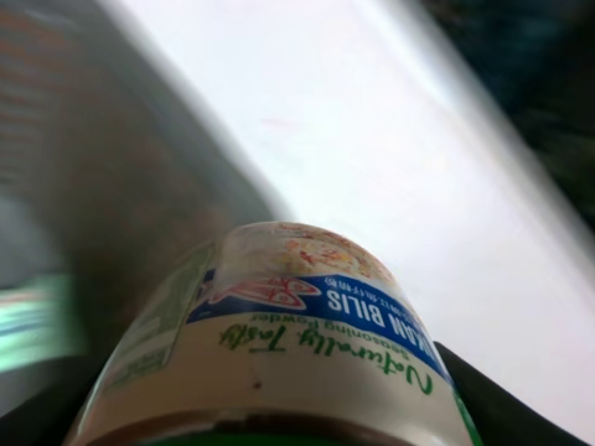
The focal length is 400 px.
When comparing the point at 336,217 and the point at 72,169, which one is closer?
the point at 72,169

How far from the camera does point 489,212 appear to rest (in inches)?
20.51

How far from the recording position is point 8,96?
303 millimetres

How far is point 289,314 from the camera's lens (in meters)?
0.07

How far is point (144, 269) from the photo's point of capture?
1.244ft

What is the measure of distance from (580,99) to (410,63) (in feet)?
3.37

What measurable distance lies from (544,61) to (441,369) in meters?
1.38

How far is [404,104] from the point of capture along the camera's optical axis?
48.0 cm

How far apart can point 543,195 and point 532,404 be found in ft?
1.20

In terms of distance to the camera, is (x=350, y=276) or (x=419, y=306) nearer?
(x=350, y=276)

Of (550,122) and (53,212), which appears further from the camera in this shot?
(550,122)

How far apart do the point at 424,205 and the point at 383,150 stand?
9.3 cm

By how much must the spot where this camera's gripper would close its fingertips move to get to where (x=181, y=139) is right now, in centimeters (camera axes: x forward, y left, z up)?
(28.2, 10.2, 11.3)

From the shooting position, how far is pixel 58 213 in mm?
378

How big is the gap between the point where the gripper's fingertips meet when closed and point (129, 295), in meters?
0.34

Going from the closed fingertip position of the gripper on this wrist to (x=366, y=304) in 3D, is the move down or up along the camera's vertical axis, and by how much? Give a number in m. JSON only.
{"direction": "up", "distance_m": 0.019}

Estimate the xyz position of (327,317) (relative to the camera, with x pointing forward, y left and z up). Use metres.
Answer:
(0.069, -0.005, -0.016)

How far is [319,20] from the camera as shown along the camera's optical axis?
1.480ft

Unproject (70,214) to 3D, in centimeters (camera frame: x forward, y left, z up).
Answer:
(37.4, 22.1, 0.8)

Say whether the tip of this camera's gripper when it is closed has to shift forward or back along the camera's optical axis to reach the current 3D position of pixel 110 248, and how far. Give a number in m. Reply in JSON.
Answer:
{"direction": "forward", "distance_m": 0.284}

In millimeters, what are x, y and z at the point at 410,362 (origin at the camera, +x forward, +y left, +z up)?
(69, -19, -23)

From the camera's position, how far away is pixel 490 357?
2.173ft

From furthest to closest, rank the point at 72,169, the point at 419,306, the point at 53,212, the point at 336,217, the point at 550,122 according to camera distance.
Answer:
the point at 550,122, the point at 419,306, the point at 336,217, the point at 53,212, the point at 72,169

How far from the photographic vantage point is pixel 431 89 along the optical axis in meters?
0.47

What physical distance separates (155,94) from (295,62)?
0.19 metres

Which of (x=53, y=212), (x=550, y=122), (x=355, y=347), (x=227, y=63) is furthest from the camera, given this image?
(x=550, y=122)

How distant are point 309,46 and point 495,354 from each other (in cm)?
54.2
